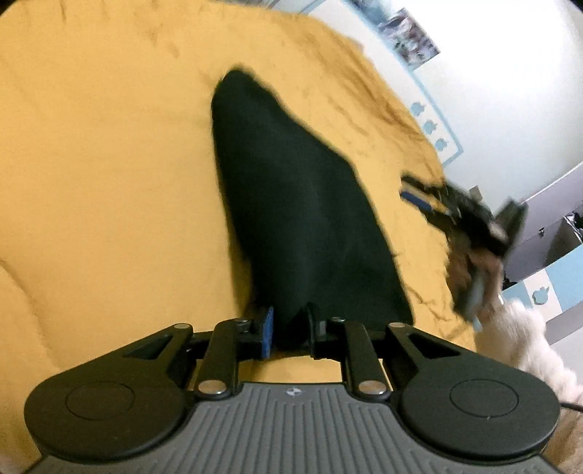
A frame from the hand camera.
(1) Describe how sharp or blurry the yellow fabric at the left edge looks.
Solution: Soft and blurry
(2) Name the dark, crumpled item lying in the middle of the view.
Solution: A piece of dark fabric
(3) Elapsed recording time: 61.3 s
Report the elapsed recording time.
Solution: The elapsed recording time is 61.3 seconds.
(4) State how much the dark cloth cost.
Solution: Can't tell from the photo
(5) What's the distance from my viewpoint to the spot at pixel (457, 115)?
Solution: about 1.709 meters
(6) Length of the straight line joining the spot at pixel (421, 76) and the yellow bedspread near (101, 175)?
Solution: about 2.185 meters
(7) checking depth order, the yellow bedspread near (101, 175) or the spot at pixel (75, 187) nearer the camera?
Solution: the spot at pixel (75, 187)
